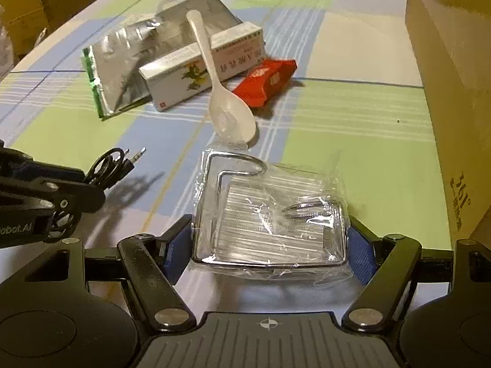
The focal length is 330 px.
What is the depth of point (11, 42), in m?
0.887
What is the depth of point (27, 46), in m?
0.985
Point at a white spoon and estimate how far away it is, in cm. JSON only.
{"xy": [230, 116], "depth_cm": 26.0}
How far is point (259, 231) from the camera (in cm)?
12.3
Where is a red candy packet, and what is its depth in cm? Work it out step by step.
Pixel: (265, 80)
Edge pixels: (255, 67), (278, 92)
Size in pixels = √((278 − 255)² + (92 − 67)²) = 34 px
Physical size ≈ 3.0 cm
Depth = focal length × physical size ÷ size in pixels = 330 × 3.0 ÷ 34 = 29.1 cm
